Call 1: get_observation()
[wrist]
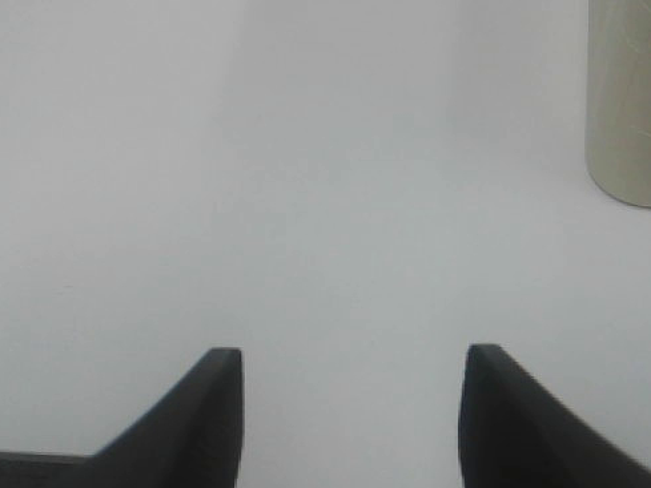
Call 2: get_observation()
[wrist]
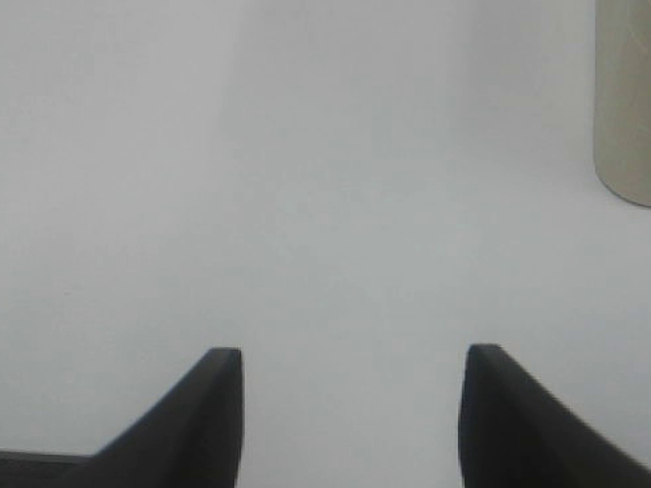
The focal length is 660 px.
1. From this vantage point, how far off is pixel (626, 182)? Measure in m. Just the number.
0.363
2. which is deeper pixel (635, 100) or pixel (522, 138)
pixel (522, 138)
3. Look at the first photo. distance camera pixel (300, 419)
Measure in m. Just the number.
0.329
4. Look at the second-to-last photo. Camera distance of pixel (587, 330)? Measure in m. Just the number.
0.339
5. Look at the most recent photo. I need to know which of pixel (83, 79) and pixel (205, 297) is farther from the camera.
pixel (83, 79)
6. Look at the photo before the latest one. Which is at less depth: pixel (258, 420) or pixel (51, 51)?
pixel (258, 420)
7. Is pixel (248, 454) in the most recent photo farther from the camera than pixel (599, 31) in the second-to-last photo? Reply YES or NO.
NO
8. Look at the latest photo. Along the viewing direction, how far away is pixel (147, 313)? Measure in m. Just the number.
0.364
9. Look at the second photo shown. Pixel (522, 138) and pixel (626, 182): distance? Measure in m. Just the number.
0.067
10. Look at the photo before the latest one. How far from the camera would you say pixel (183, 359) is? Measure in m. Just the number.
0.350
